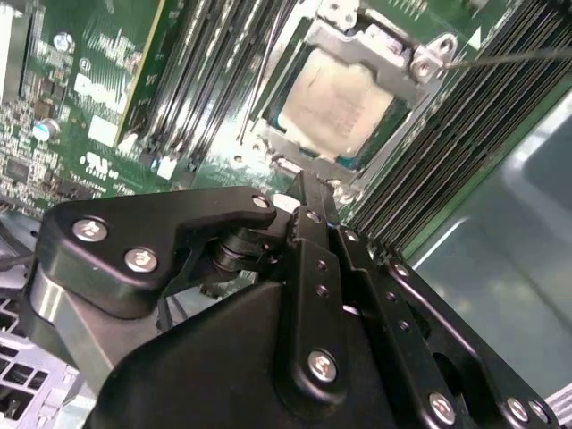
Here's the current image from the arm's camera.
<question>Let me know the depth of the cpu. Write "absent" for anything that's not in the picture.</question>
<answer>The depth is 16.2 cm.</answer>
